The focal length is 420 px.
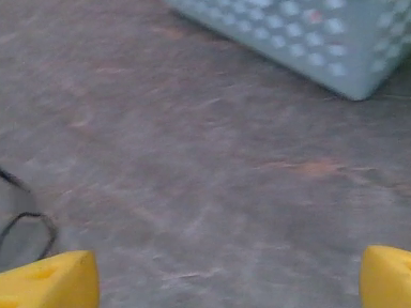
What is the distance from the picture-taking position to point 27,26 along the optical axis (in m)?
0.379

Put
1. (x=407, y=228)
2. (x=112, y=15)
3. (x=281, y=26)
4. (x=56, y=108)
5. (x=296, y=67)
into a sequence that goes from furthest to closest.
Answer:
(x=112, y=15) → (x=56, y=108) → (x=296, y=67) → (x=281, y=26) → (x=407, y=228)

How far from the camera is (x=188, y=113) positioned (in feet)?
0.869

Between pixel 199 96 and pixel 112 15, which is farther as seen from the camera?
pixel 112 15

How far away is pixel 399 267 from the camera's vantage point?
0.079m

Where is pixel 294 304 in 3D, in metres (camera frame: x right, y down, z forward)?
(0.038, 0.064, 0.183)

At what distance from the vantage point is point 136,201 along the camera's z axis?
0.769 feet

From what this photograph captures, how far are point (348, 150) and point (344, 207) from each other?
0.034m

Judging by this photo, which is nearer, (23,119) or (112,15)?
(23,119)

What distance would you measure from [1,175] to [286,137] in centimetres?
17.8

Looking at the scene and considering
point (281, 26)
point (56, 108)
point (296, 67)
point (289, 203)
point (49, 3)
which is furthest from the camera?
point (49, 3)

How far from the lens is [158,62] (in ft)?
0.991

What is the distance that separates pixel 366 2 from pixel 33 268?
16.3cm

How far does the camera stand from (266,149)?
23.4 centimetres

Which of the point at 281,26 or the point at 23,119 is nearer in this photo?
the point at 281,26

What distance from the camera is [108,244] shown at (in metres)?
0.223

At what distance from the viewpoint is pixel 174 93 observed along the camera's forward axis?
27.9cm

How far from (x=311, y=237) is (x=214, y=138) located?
0.082 metres

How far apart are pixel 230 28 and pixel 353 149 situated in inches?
4.77

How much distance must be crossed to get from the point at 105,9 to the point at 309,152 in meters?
0.239

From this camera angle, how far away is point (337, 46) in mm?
209

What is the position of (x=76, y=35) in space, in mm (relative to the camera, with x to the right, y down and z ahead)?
(-109, -100, 350)

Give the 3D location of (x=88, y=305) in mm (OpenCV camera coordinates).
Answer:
(-25, 32, 94)
